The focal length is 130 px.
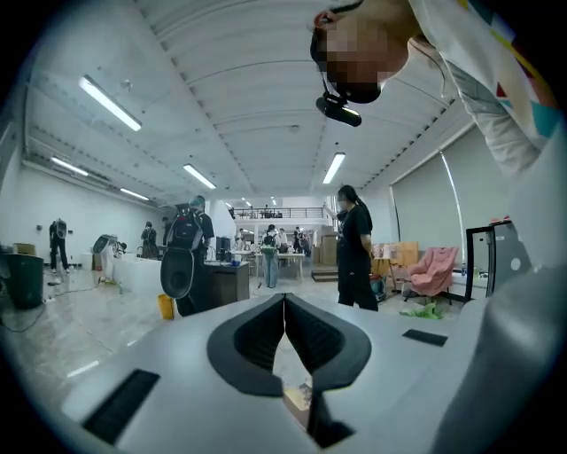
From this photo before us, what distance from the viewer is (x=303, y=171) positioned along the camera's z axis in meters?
3.39

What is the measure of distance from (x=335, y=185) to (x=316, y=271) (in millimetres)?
2866

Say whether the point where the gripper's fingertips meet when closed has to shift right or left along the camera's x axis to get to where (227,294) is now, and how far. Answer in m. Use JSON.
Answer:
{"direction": "left", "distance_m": 0.620}

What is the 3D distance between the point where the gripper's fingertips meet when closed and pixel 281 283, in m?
3.64

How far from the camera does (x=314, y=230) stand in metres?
5.01

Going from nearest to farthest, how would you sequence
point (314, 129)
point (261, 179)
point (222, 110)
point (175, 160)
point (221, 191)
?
point (222, 110) → point (314, 129) → point (175, 160) → point (261, 179) → point (221, 191)

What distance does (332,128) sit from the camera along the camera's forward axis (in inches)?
72.16

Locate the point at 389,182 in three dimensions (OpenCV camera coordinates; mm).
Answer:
(2830, -1240, 2905)

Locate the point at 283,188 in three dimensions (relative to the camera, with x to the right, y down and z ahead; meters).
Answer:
(0.040, -1.371, 4.427)

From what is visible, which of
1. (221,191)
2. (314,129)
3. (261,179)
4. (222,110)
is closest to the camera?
(222,110)

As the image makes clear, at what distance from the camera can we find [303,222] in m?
4.88

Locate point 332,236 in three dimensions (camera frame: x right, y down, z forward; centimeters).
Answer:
(187.0, 28.1, 484.0)

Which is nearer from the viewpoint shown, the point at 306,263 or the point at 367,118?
the point at 367,118

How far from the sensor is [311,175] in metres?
3.58

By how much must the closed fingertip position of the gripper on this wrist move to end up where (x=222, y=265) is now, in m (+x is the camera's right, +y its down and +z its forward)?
(-0.680, 0.360, 1.295)

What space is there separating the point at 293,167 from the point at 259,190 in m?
1.68

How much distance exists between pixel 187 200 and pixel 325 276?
18.263 ft

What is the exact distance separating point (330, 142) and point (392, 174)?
195.3 cm

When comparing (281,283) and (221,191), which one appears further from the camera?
(221,191)

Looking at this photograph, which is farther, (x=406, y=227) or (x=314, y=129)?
(x=406, y=227)

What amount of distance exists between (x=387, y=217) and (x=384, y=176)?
3.818 ft

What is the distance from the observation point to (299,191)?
439.4cm

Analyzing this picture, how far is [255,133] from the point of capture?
2059mm

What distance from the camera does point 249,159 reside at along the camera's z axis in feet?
9.24

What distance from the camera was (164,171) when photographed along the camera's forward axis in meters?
2.76

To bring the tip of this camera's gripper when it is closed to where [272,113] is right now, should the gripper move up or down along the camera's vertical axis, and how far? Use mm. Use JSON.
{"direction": "up", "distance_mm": 1800}

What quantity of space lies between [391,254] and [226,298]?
9.293 ft
